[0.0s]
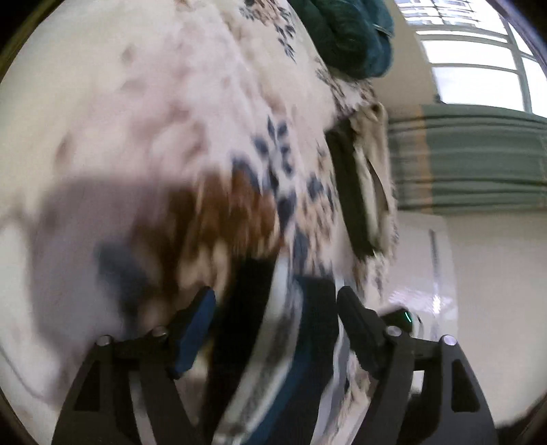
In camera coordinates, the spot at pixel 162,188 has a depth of 10 cm.
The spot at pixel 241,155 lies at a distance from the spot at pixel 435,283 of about 129 cm.
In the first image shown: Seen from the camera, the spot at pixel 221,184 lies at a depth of 14 cm.
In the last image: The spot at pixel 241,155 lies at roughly 15 cm from the camera.
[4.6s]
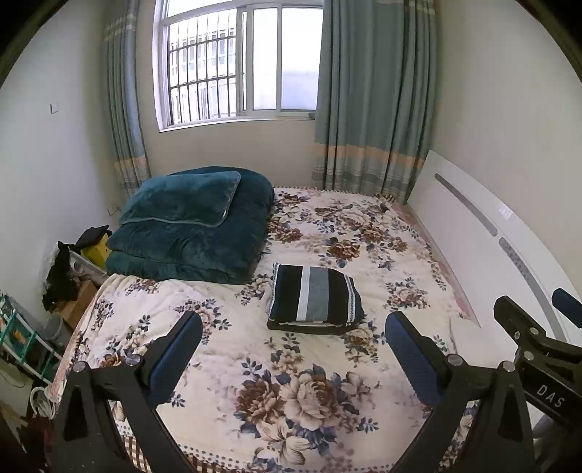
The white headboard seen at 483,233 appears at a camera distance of 78 cm.
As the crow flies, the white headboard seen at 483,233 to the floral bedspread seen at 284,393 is 108 cm.
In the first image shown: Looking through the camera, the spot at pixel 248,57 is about 16 cm away.
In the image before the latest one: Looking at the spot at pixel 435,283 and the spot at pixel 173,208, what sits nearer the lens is the spot at pixel 173,208.
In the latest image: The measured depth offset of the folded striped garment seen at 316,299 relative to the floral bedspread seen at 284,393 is 13 cm.
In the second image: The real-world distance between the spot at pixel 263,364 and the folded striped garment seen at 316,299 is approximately 27 cm.
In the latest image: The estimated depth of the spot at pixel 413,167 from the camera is 142 cm.
